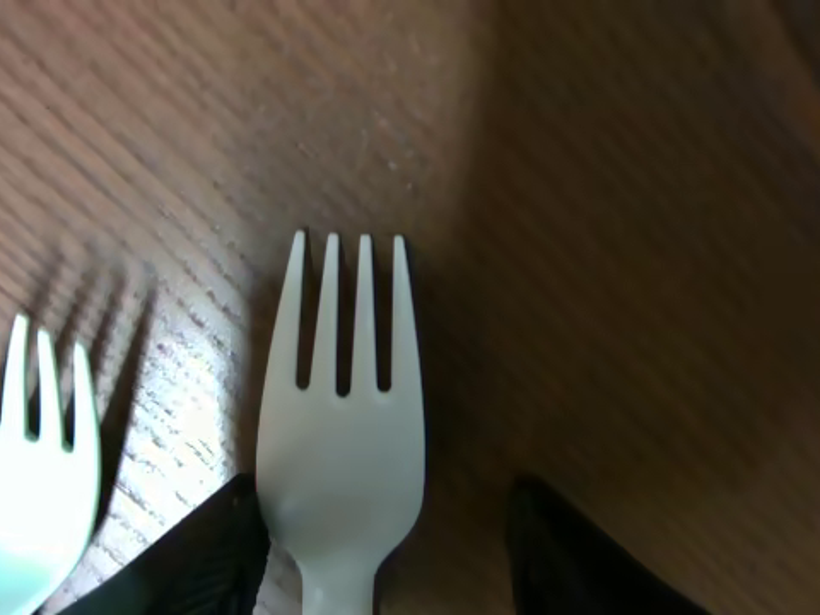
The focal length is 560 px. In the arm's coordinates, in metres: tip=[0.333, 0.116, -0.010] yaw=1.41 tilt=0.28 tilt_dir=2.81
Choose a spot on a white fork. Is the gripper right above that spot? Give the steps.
White fork: at (340, 465)
Going straight down, the gripper lands at: (376, 504)
Gap right in the picture ≈ -0.007 m
Gap up in the picture ≈ 0.010 m
Picture right, in the arm's axes = (cos(yaw), sin(yaw)) = (cos(1.41), sin(1.41)) = (0.160, 0.987)
Picture up, in the arm's axes = (-sin(yaw), cos(yaw)) = (-0.987, 0.160)
Move = gap right × picture right + gap up × picture up = -0.007 × (0.160, 0.987) + 0.010 × (-0.987, 0.160) = (-0.011, -0.005) m
Target = tip + move = (0.333, 0.116) + (-0.011, -0.005) = (0.322, 0.111) m
Distance to move = √((-0.011)² + (-0.005)²) = 0.012 m
Lined up (within 0.02 m)? 0.012 < 0.02, so yes
